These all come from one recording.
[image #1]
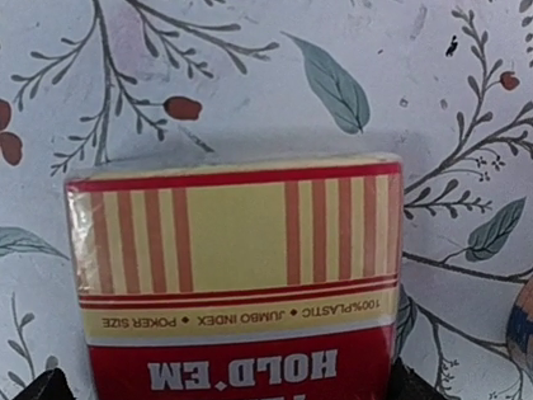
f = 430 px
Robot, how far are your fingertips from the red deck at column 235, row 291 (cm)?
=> 3.3
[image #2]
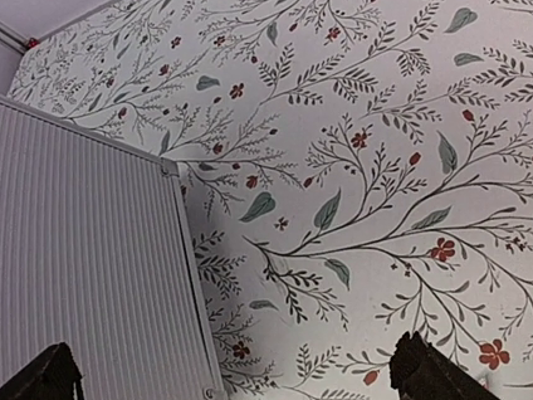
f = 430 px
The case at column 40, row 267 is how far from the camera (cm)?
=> 22.0
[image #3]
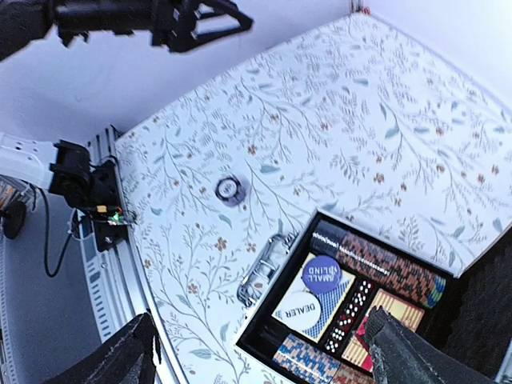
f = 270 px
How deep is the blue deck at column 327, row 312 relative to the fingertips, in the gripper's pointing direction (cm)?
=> 13.7
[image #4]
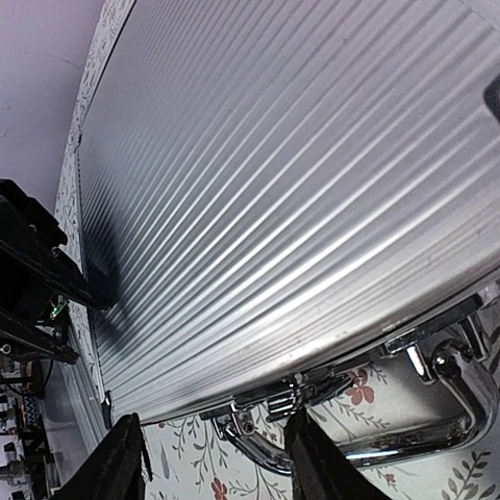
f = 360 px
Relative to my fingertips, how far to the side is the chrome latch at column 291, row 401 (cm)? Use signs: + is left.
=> -2.1
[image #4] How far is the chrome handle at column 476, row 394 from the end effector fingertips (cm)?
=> 7.2
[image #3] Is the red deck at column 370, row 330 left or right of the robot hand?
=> right
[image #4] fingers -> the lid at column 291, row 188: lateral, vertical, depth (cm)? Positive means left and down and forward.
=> [-1.4, -6.9, +0.3]
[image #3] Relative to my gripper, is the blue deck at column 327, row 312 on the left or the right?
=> right
